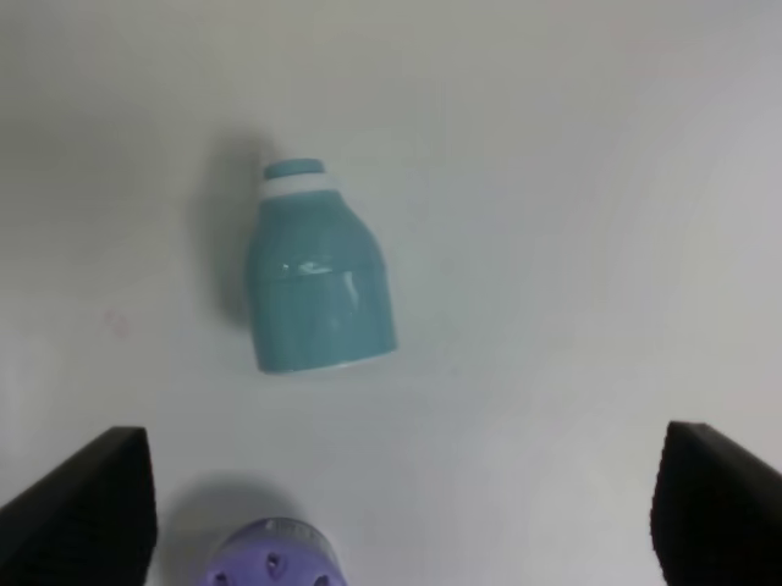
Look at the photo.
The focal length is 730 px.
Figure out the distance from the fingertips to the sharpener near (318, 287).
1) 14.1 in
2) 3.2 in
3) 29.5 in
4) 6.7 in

4) 6.7 in

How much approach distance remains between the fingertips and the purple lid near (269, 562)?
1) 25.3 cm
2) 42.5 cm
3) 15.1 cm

3) 15.1 cm

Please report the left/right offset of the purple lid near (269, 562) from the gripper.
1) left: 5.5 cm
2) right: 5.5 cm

1) left: 5.5 cm

